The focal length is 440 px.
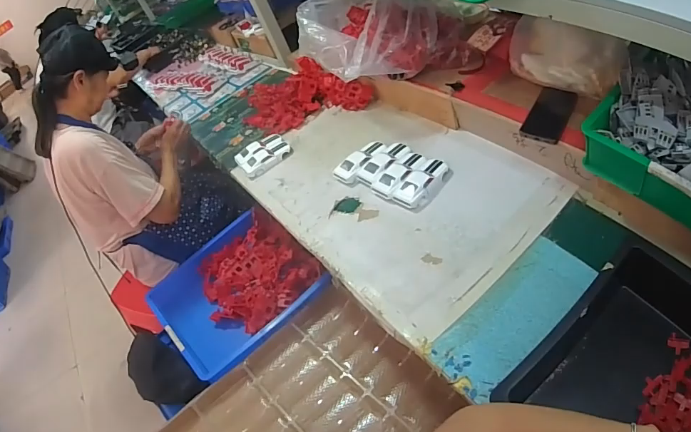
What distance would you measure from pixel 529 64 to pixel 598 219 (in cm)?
33.7

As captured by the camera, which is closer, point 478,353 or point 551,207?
point 478,353

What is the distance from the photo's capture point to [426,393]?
2.662ft

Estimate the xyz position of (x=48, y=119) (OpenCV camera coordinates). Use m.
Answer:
(-0.729, -0.246, 0.899)

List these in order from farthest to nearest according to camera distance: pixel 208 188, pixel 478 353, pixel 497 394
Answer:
pixel 208 188
pixel 478 353
pixel 497 394

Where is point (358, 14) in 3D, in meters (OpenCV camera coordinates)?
(0.051, -0.514, 1.056)

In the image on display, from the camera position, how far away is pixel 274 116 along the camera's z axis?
1.190 meters

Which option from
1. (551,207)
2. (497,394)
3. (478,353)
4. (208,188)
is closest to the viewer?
(497,394)

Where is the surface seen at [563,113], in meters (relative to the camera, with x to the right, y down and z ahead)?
(0.469, -0.206, 0.830)

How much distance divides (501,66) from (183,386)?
3.357 ft

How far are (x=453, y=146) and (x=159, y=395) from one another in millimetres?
876

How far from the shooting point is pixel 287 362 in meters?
0.908

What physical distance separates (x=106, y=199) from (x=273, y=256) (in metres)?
0.446

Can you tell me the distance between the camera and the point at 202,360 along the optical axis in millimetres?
952

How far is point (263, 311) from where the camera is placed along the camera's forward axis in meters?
1.032

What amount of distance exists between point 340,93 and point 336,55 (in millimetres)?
186

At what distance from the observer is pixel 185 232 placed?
3.851ft

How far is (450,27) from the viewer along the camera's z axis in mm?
956

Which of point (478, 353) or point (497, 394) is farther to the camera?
point (478, 353)

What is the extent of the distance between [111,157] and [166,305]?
420 mm

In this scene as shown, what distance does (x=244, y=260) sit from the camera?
112.3 centimetres

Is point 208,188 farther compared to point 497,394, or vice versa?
point 208,188

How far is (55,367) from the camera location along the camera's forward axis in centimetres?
168.7
